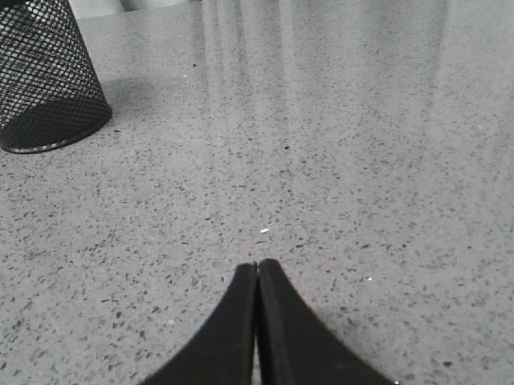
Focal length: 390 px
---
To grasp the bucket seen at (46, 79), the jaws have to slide left.
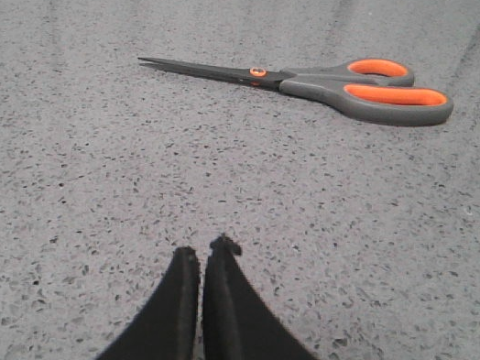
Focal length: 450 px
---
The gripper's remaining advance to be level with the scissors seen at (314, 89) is 18cm.
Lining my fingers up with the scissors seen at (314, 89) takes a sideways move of 7cm right.
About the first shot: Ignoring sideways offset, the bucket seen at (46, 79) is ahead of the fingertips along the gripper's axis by 18cm.
